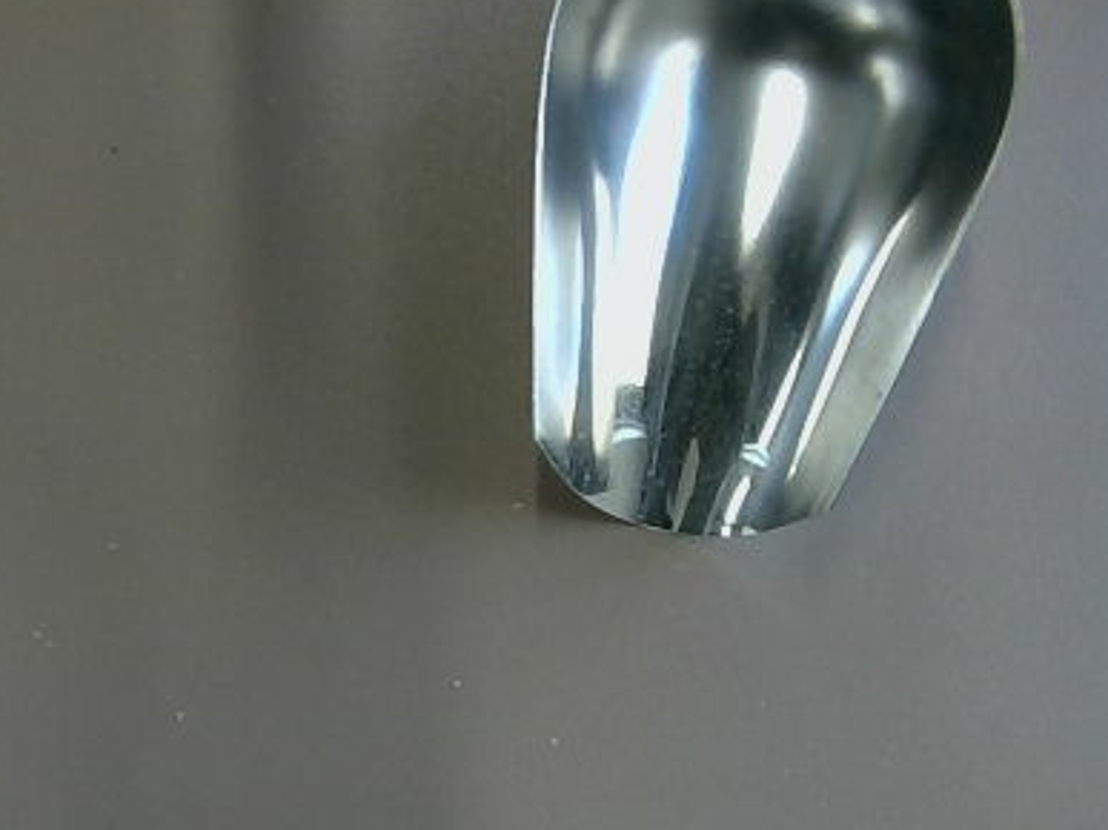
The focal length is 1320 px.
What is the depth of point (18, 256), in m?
0.326
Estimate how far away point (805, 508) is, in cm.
29.5
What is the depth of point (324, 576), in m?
0.319
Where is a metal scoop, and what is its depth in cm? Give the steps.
Position in the image: (785, 44)
Opposite edges: (538, 161), (970, 209)
Span in the image = sqrt((970 - 538)^2 + (209 - 161)^2) = 435 px
Physical span: about 9.3 cm
Depth = focal length * physical span / span in the image = 1320 * 9.3 / 435 = 28.2 cm
